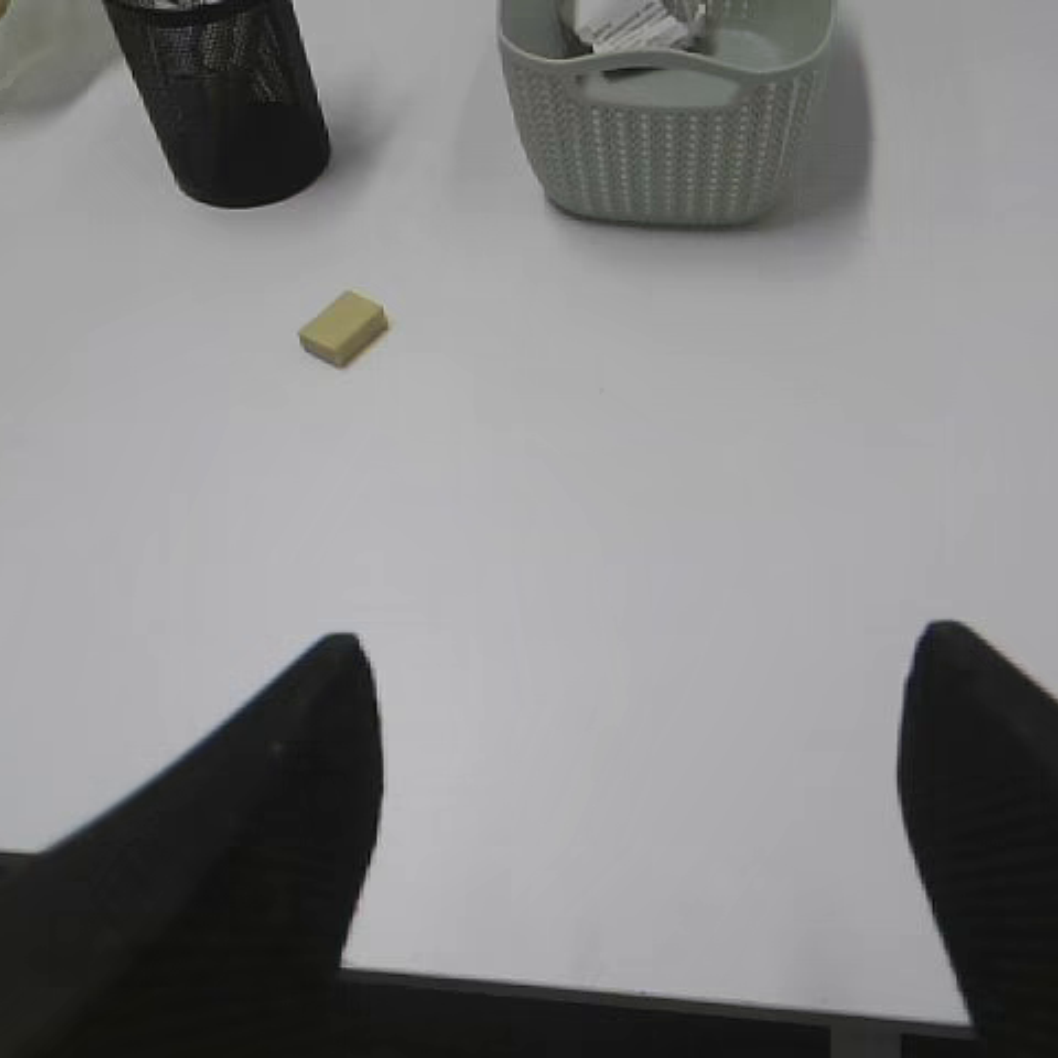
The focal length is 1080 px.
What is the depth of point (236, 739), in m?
0.09
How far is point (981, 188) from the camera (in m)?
0.53
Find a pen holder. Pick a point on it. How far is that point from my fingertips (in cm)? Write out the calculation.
Where the fingertips would meet: at (647, 715), depth ~ 12.1 cm
Pen holder: at (217, 100), depth ~ 49.4 cm
Forward = object depth - fingertip depth = 49.4 - 12.1 = 37.3 cm
Right of the fingertips ~ -19.8 cm
Down from the fingertips ~ -20.2 cm
Distance = sqrt(forward**2 + right**2 + down**2) = sqrt(37.3**2 + (-19.8)**2 + (-20.2)**2) = 46.8 cm
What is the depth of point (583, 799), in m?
0.35
